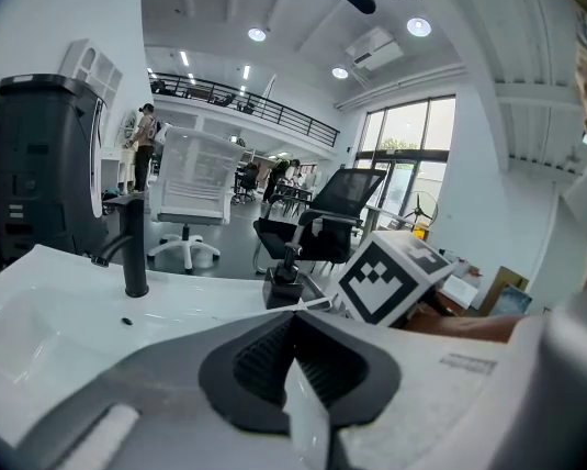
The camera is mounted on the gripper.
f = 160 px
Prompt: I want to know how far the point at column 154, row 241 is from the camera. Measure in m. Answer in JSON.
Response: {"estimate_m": 1.13}

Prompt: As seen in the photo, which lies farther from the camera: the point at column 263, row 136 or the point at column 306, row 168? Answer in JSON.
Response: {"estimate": "point at column 306, row 168"}

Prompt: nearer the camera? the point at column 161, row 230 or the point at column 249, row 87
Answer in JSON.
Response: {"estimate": "point at column 161, row 230"}

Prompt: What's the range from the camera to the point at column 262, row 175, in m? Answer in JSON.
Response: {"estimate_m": 5.09}

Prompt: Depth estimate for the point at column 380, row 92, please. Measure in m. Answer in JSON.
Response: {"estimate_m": 3.36}

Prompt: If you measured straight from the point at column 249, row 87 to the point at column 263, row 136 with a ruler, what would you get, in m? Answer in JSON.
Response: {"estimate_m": 1.96}

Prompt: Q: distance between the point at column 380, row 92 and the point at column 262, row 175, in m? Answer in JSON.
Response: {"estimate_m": 4.31}

